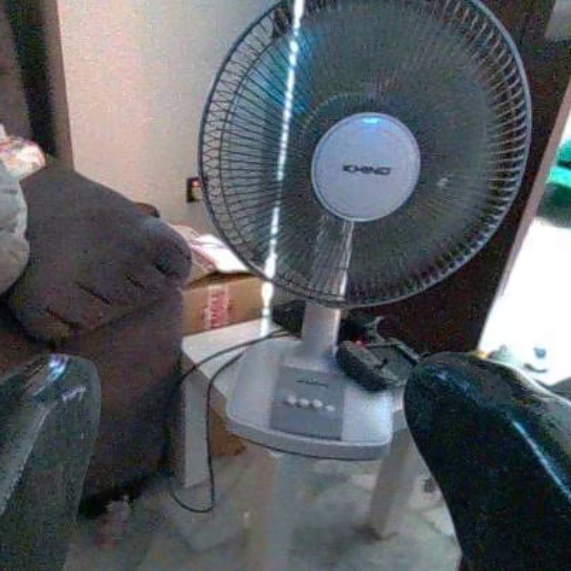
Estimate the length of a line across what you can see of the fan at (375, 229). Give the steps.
Real size ≈ 30.6 cm
Edges: (218, 229), (495, 229)
Size in pixels = 495 - 218 = 277 px
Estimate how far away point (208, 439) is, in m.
1.11
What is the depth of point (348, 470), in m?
1.23
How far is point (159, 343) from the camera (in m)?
0.94
